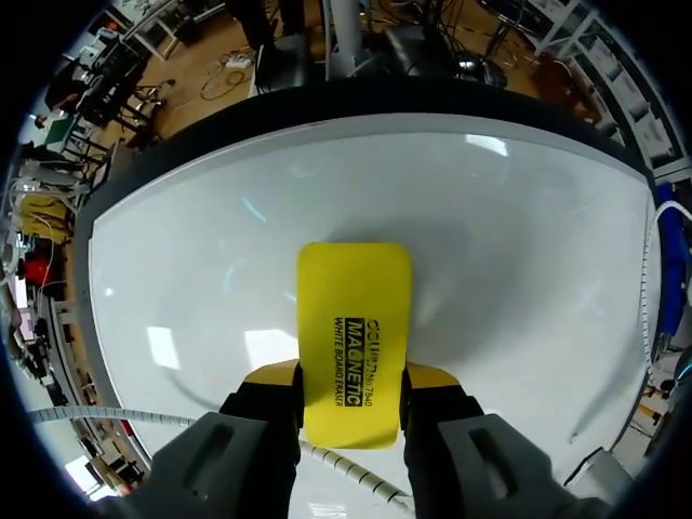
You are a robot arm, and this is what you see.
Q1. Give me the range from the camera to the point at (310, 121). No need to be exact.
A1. About 12 cm from the camera.

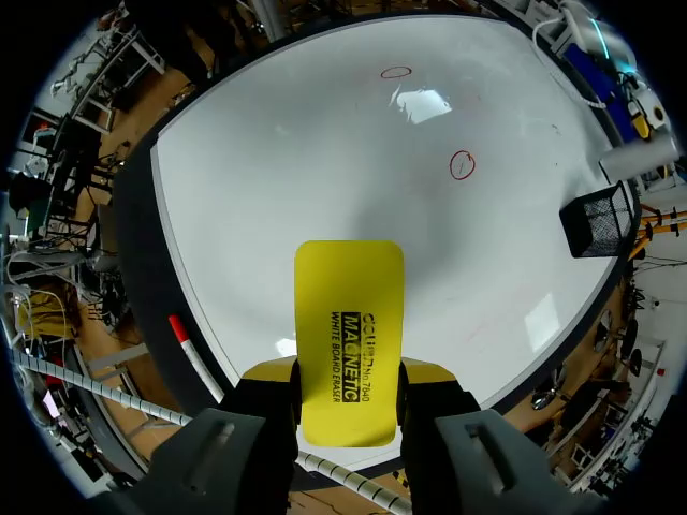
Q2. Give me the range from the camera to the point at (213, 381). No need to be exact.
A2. About 22 cm from the camera.

